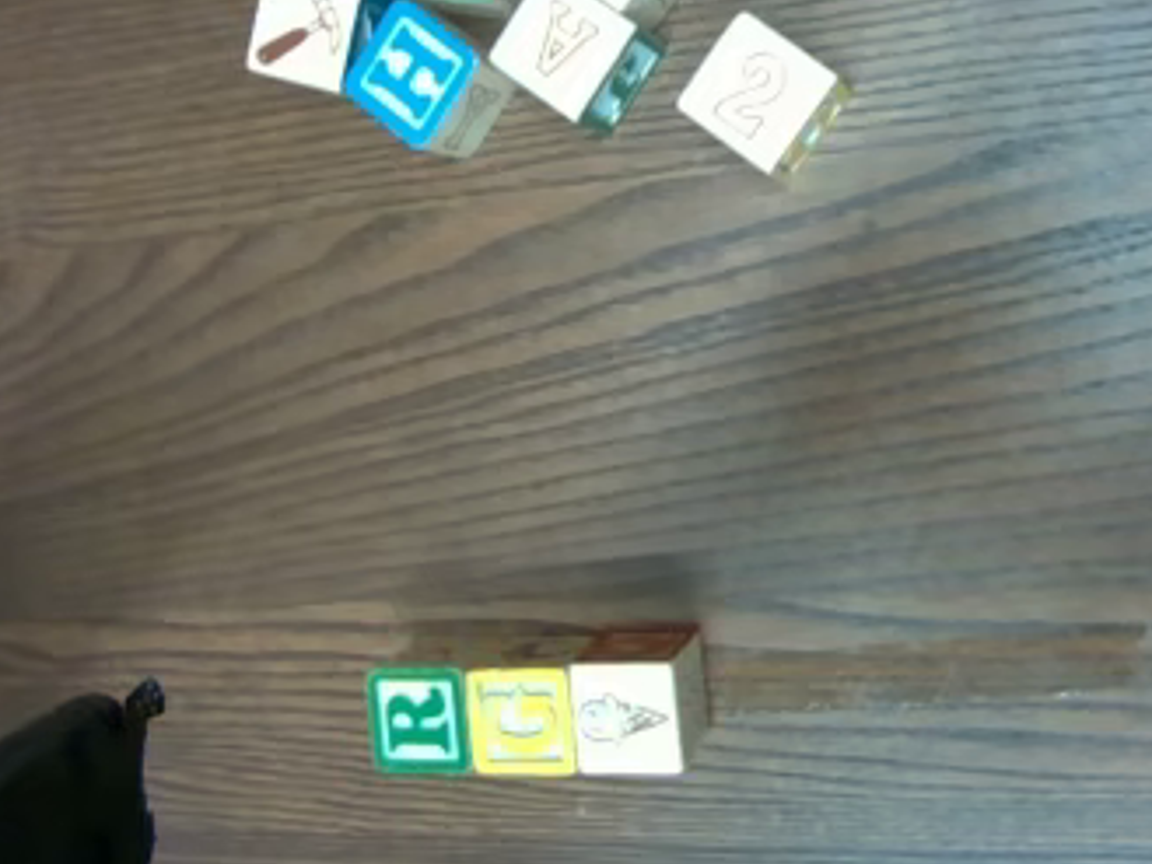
**Question:** Which of the yellow cube at column 519, row 697 or the pale wooden cube at column 768, row 96 does not have the other one to its left, from the camera's view?
**Answer:** the yellow cube

**Question:** If this photo were flipped top to bottom, would the pale wooden cube at column 768, row 96 appear to the left or right of the yellow cube at column 519, row 697?
**Answer:** right

